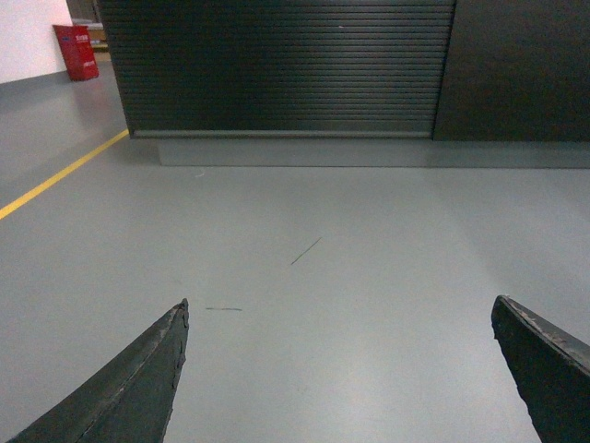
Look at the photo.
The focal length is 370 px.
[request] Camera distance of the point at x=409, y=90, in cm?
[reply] 150.1 centimetres.
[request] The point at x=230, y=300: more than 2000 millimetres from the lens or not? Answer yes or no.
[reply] No.
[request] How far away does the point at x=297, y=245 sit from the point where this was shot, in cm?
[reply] 117.3 centimetres.
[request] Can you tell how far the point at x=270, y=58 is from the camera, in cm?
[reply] 145.8 centimetres.
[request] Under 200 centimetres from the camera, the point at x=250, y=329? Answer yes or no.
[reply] Yes.
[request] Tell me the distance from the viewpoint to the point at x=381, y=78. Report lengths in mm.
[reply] 1483 millimetres.
